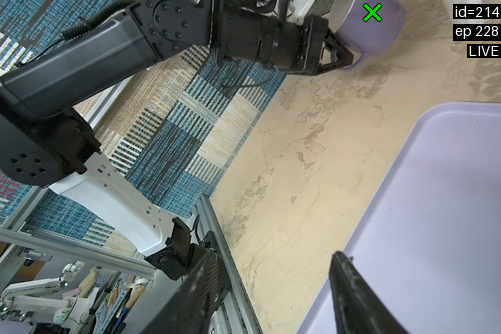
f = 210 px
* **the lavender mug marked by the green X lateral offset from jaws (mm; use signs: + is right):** 139
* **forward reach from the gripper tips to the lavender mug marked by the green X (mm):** 273
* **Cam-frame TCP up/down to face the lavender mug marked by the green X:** up
